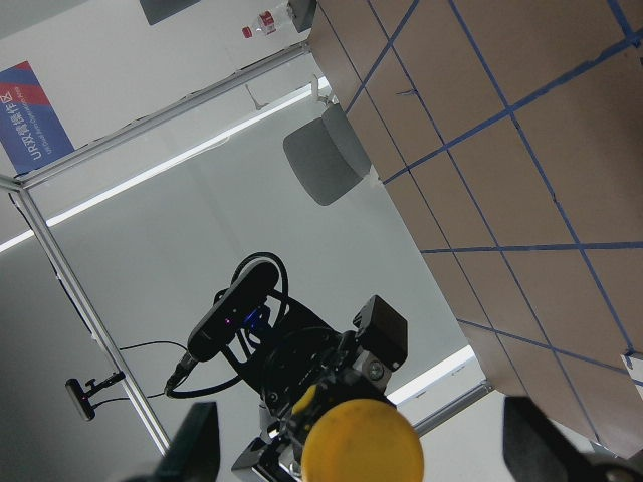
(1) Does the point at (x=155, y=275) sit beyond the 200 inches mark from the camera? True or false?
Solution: false
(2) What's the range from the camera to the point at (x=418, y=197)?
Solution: The point at (x=418, y=197) is at a depth of 123 centimeters.
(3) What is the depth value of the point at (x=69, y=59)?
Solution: Relative to the camera, the point at (x=69, y=59) sits at a depth of 248 centimeters.
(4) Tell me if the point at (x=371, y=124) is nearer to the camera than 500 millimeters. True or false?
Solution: false
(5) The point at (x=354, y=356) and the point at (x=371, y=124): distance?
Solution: Between the point at (x=354, y=356) and the point at (x=371, y=124), the distance is 109 centimeters.
